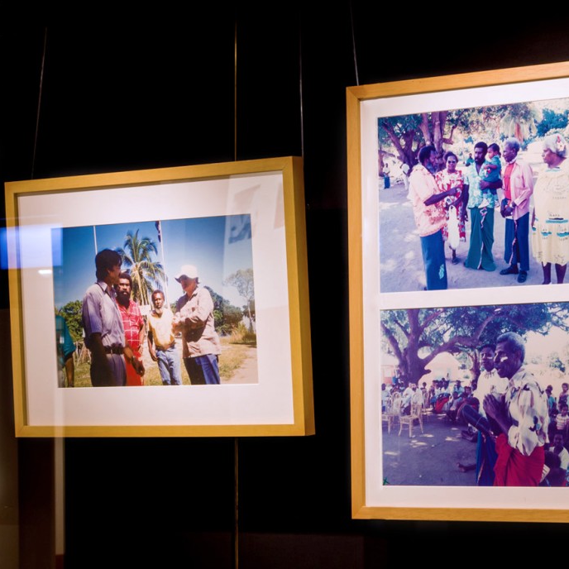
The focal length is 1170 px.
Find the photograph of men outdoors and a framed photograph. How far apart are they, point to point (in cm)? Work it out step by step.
Photograph of men outdoors: pixel (505, 396), depth ≈ 163.7 cm
Framed photograph: pixel (499, 294), depth ≈ 164.2 cm
Offset in the image plane ≈ 14.4 cm
Depth offset = 164.2 - 163.7 = 0.5 cm
Total distance = √(offset in the image plane² + depth offset²) = √(14.4² + 0.5²) = 14.4 cm
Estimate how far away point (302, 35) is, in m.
1.724
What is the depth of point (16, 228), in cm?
182.7
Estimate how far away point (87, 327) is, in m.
1.768
